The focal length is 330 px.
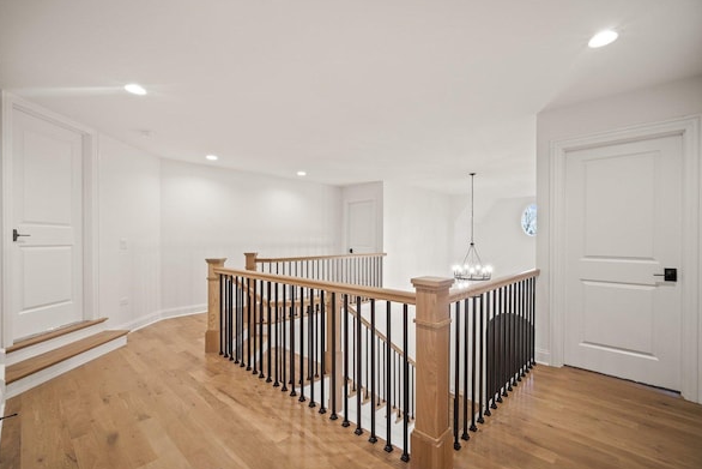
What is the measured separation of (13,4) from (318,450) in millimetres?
2869

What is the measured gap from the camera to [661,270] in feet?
8.67

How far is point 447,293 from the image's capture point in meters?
1.61

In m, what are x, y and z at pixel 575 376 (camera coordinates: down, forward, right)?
(1.20, 2.81, 1.89)

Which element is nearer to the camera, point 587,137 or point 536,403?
point 536,403

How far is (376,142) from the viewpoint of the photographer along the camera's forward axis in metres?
4.09

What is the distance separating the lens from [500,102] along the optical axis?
2920mm

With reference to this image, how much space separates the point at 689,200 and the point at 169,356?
458 centimetres

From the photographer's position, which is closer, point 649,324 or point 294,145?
point 649,324

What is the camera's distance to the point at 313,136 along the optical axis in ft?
12.5

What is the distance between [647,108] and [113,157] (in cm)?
530

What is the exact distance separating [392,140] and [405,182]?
117 inches

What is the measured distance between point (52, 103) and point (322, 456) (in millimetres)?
3686

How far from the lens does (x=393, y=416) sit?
4.54 m

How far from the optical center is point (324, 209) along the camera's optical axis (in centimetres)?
708

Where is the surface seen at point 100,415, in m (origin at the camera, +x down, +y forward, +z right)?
(1.21, 2.10, -1.68)

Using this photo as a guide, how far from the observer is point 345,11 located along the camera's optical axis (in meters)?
1.75

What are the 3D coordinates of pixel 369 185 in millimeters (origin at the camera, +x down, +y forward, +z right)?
(-1008, 6841, 373)

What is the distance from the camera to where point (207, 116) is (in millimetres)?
3182

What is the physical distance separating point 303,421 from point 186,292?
12.0ft

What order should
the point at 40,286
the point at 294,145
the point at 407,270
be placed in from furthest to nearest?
the point at 407,270, the point at 294,145, the point at 40,286

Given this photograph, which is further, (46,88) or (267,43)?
(46,88)

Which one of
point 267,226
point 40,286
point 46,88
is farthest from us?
point 267,226
